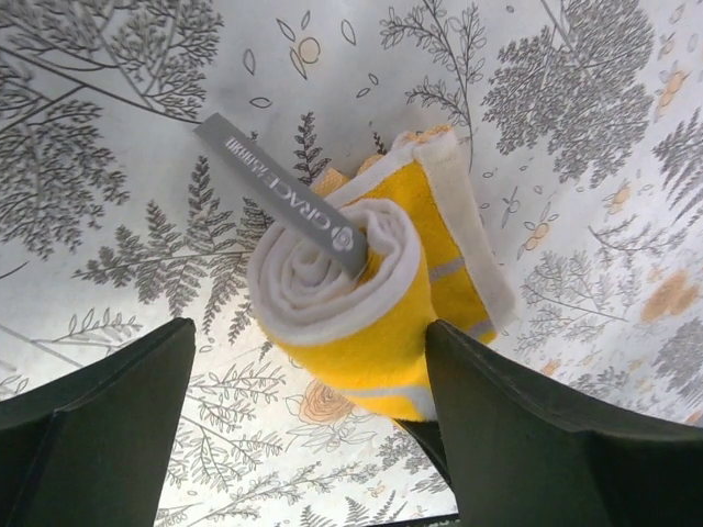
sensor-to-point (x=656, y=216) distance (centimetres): 30.8
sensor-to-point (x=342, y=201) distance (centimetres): 16.0
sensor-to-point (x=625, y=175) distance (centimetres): 26.6
